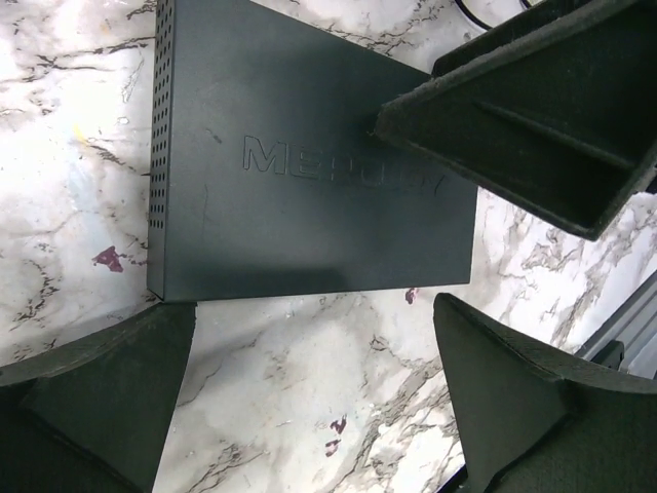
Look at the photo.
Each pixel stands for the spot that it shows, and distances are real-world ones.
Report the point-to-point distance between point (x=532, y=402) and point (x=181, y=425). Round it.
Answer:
About 0.13 meters, straight-line.
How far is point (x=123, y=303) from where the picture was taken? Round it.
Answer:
Somewhere near 0.14 meters.
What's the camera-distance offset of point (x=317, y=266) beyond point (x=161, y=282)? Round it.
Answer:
Just about 0.03 meters.
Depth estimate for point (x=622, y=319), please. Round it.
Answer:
Close to 0.44 meters.
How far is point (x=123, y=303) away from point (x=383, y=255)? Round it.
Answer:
~0.10 meters
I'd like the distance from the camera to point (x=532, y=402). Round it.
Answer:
0.08 meters.
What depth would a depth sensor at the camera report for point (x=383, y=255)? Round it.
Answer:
About 0.18 meters.
